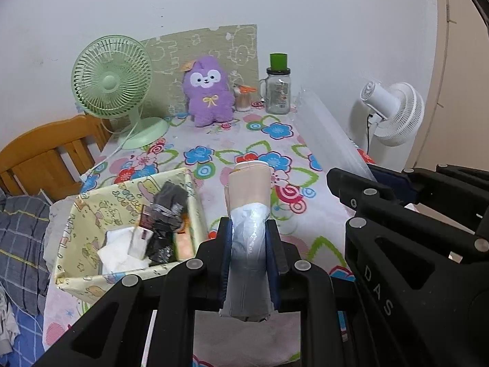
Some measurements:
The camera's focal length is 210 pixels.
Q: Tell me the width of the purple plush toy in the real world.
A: 5.2 inches
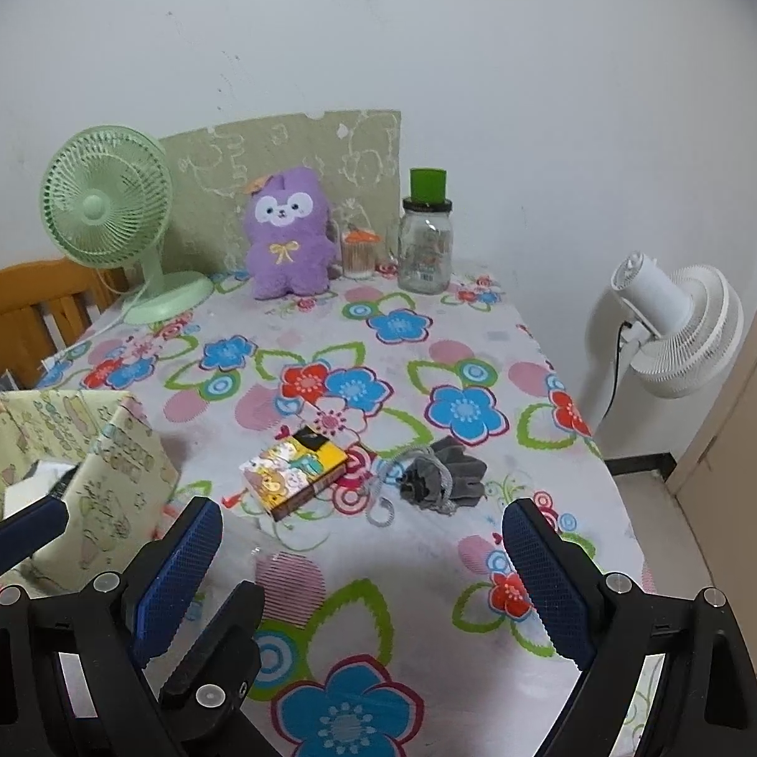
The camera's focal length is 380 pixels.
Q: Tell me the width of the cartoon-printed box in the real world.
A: 2.9 inches
